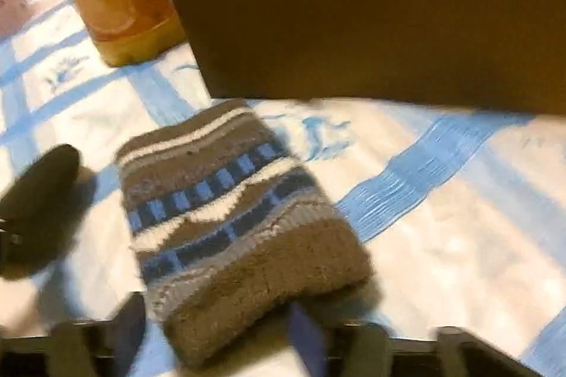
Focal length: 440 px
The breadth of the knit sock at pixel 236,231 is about 8 cm.
